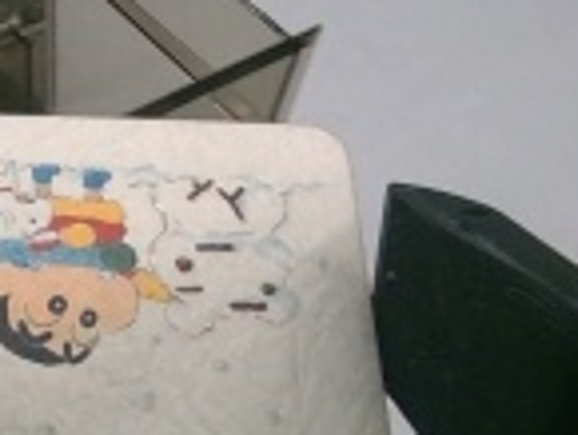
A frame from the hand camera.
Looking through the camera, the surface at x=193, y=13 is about 19 cm away.
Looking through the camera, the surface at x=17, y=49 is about 20 cm away.
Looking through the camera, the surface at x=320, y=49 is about 33 cm away.
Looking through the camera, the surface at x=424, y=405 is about 10 cm away.
